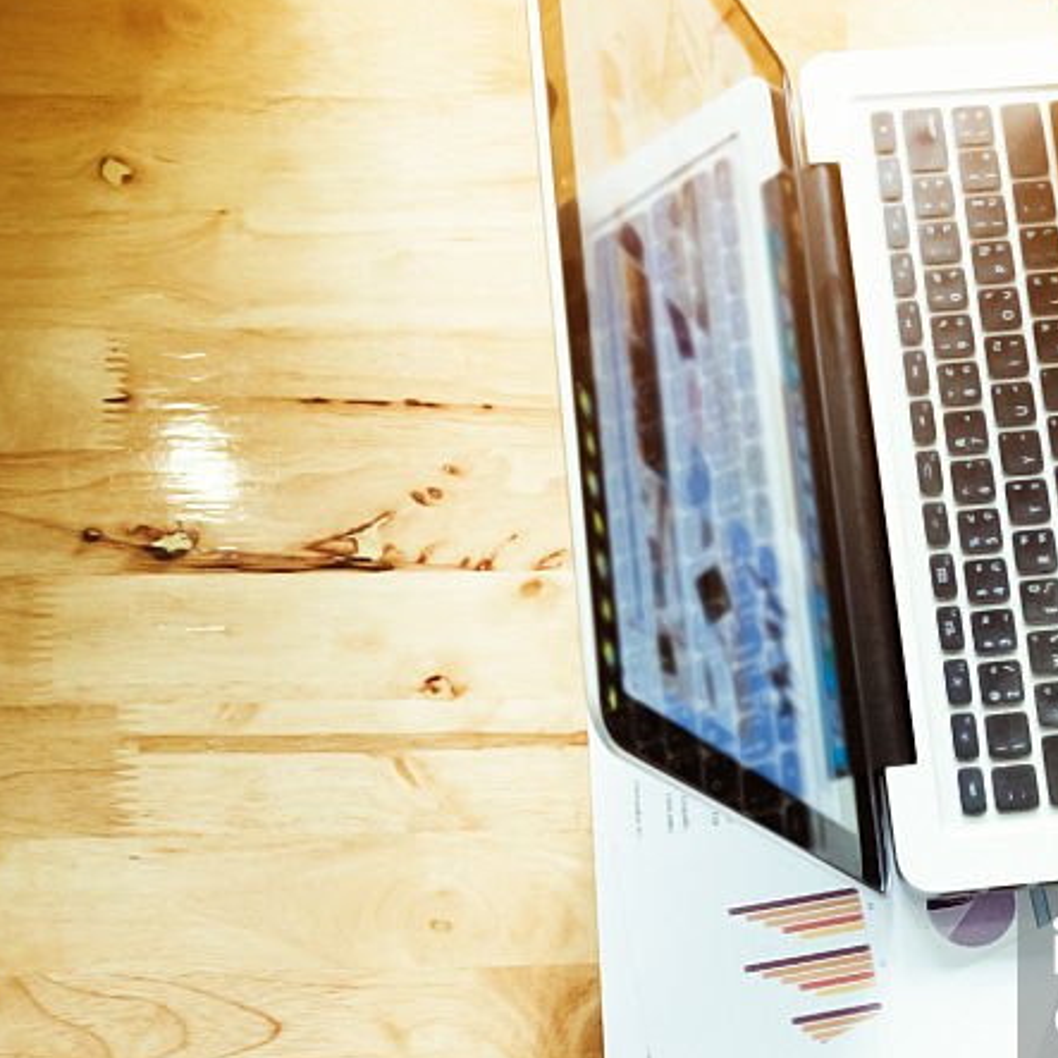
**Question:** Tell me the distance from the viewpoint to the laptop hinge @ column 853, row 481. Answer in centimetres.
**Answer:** 79.3 centimetres

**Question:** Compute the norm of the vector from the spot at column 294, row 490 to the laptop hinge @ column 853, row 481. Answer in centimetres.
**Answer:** 21.8 centimetres

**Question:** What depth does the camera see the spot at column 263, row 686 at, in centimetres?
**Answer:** 80.3 centimetres

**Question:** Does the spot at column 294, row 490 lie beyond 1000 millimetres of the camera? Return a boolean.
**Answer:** false

